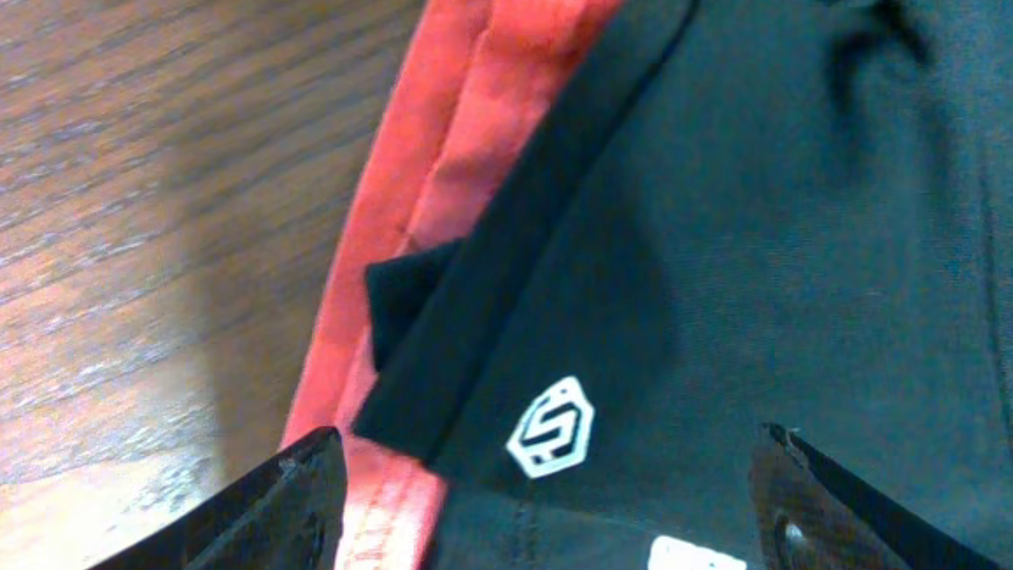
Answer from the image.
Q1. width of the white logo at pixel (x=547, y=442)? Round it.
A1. Around 2 centimetres.

